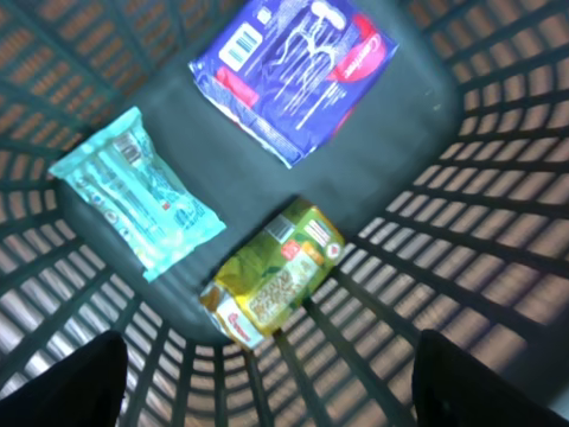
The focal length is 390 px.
<question>How far is it from the point at column 313, row 400 over to the point at column 359, row 324? (in centimetres)</question>
<answer>5.8 centimeters</answer>
<question>Estimate the distance between the camera and the point at column 359, row 324. (in centimetres)</question>
<answer>26.5 centimeters</answer>
<question>Say the depth of the point at column 14, row 71. (in centimetres)</question>
<answer>18.9 centimeters</answer>
<question>Tell me the distance from the viewpoint to the point at column 460, row 53. (in centimetres)</question>
<answer>34.7 centimeters</answer>
<question>Could you figure out which of the point at column 493, row 36 and the point at column 434, row 89 is farther away?</question>
<answer>the point at column 434, row 89</answer>
<question>What distance is the point at column 59, row 268 from the camera at? (in centimetres)</question>
<answer>26.8 centimeters</answer>
<question>Say the depth of the point at column 313, row 400. (in centimetres)</question>
<answer>23.9 centimeters</answer>
